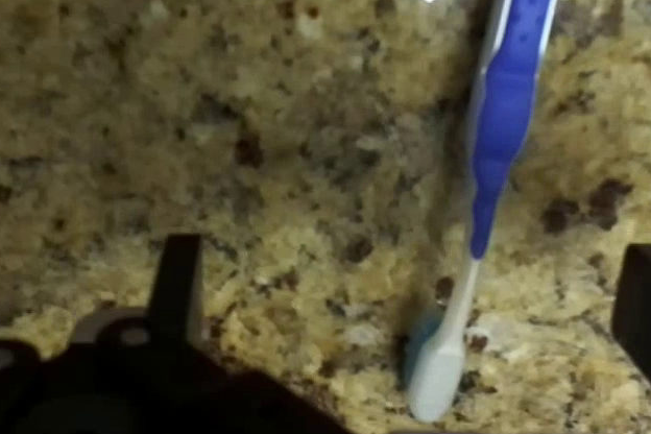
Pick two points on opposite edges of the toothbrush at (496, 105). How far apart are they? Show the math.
Actual span ≈ 1.3 cm
Endpoints: (472, 100), (532, 114)
Span in pixels = √((532 − 472)² + (114 − 100)²) = 62 px
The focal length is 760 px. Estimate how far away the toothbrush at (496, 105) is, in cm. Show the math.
Distance = focal length × actual span / span in pixels = 760 × 1.3 / 62 = 15.9 cm
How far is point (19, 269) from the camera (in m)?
0.19
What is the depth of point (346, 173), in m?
0.18
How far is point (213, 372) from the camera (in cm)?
10.4
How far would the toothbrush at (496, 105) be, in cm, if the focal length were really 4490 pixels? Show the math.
Distance = focal length × actual span / span in pixels = 4490 × 1.3 / 62 = 94.1 cm
